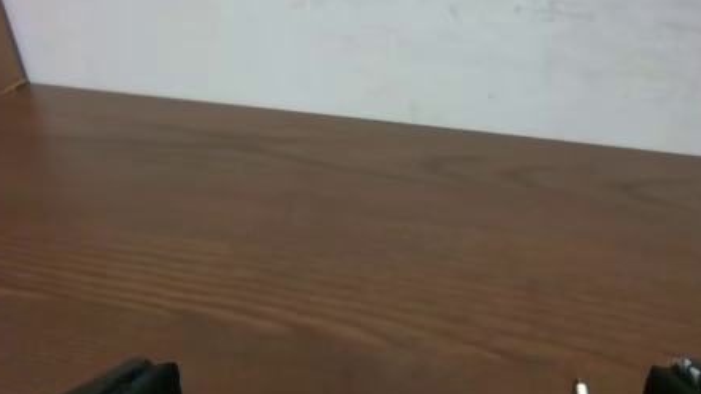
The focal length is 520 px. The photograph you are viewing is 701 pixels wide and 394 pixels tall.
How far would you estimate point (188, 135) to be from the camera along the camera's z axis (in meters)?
0.576

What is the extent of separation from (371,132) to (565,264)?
278 millimetres

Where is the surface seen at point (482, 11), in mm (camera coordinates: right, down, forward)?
(140, -196, 536)

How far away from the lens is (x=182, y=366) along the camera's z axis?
1.010 ft

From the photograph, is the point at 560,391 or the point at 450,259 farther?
the point at 450,259

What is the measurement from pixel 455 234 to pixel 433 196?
6.2 centimetres

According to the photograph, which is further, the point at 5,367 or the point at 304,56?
the point at 304,56

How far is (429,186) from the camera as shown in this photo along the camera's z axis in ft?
1.599

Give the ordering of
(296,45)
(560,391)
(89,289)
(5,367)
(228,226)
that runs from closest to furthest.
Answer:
1. (560,391)
2. (5,367)
3. (89,289)
4. (228,226)
5. (296,45)

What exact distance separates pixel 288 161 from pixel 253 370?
0.262 m

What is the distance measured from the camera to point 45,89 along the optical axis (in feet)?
2.230

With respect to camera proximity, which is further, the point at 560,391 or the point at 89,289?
the point at 89,289

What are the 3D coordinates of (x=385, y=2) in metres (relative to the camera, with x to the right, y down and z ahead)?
(0.039, -0.208, 0.554)

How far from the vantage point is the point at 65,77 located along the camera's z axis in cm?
68.2

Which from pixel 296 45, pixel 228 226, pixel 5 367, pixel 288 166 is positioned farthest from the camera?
pixel 296 45

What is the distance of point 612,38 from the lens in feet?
1.703

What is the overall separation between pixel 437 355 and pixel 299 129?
0.349 m

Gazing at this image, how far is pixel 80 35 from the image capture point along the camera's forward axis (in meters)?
0.650

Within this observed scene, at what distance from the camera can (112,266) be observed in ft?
1.265

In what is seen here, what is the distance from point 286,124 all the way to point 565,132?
12.64 inches

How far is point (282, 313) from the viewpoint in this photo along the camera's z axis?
344mm

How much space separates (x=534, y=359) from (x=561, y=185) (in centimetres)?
24.0

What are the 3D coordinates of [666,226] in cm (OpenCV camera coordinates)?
(28.3, 2.6, 43.0)
